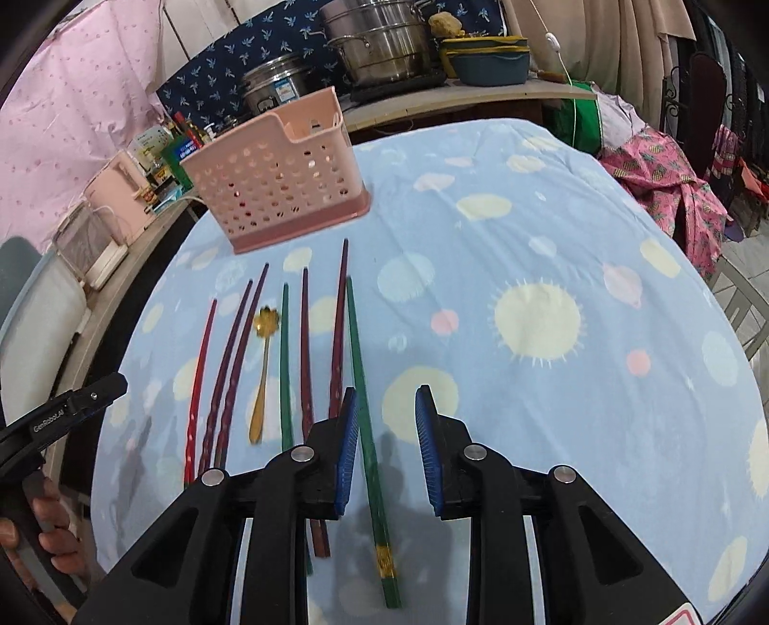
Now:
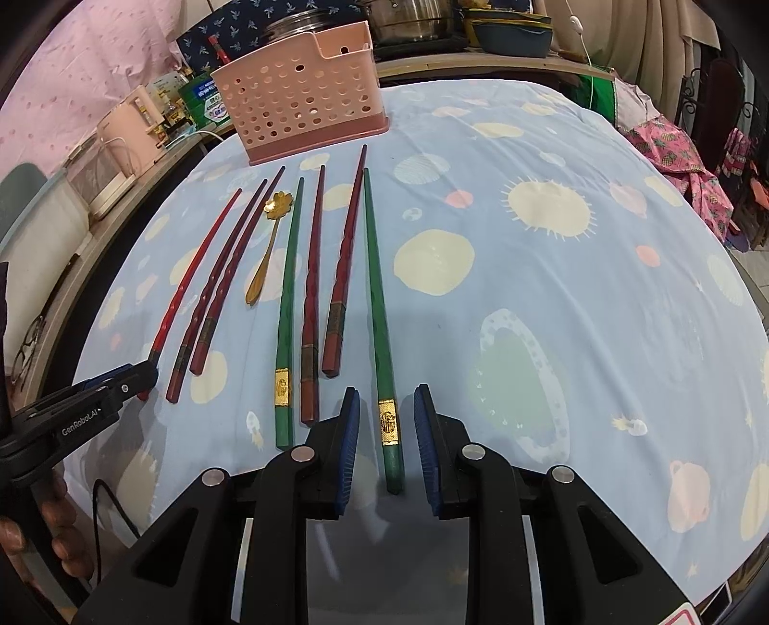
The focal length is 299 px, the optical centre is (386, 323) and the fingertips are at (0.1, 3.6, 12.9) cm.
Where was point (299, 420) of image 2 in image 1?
[313, 554]
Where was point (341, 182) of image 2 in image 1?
[325, 294]
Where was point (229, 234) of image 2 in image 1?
[223, 353]
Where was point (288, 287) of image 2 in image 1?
[286, 429]
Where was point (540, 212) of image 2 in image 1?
[528, 332]
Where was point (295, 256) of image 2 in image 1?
[288, 391]
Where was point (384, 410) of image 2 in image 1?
[381, 555]
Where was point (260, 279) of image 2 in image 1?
[260, 415]
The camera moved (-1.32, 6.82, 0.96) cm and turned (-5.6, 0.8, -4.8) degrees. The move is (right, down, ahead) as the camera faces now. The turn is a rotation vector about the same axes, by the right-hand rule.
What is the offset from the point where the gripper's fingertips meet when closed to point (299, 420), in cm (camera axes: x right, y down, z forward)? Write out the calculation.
Same point in image 1: (313, 554)
Lens distortion: too large to triangulate
Estimated depth ≈ 12.9 cm
Right of the camera ≈ -4.0 cm
Down from the camera ≈ 4.5 cm
From the fingertips = (right, down, depth) − fingertips = (-4.0, 4.5, 12.9) − (0.1, 3.6, 12.9) = (-4.1, 0.9, 0.0) cm
Between the fingers? maybe
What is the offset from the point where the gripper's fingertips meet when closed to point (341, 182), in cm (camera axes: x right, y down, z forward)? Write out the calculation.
Same point in image 1: (325, 294)
Lens distortion: too large to triangulate
Estimated depth ≈ 23.3 cm
Right of the camera ≈ -3.8 cm
Down from the camera ≈ -12.0 cm
From the fingertips = (right, down, depth) − fingertips = (-3.8, -12.0, 23.3) − (0.1, 3.6, 12.9) = (-3.9, -15.6, 10.4) cm
Between the fingers? no
